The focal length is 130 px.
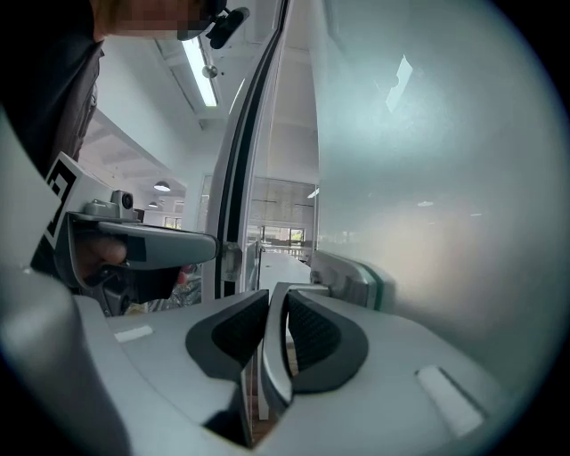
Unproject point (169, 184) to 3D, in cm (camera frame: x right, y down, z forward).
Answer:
(-255.0, -91.6, 241.7)

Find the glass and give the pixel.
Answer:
[435, 177]

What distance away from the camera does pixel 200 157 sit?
2447 mm

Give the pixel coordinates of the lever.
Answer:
(272, 356)

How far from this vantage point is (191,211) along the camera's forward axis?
100.57 inches

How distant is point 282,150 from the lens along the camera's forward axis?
3080mm

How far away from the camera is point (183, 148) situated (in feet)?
7.48

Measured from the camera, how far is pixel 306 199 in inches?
128.36

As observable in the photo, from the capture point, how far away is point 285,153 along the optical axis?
310.6cm

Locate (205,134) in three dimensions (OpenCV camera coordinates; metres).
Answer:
(-1.713, -1.994, 2.376)

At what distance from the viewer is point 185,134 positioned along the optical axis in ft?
7.28

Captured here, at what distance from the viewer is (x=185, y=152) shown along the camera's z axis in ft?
7.64

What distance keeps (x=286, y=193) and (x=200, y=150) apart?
2.20 m
